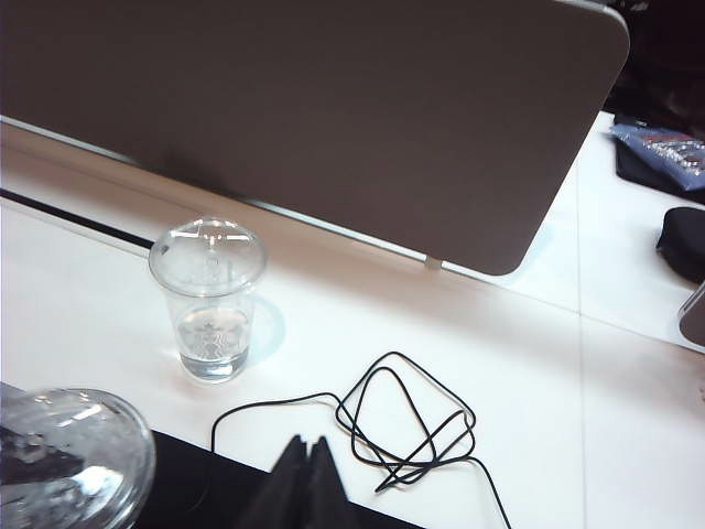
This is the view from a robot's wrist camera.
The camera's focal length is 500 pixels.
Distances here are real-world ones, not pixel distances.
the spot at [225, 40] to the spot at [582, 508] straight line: 23.1 in
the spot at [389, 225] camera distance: 25.3 in
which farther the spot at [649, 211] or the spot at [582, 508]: the spot at [649, 211]
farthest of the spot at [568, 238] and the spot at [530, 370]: the spot at [568, 238]
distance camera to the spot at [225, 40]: 21.4 in
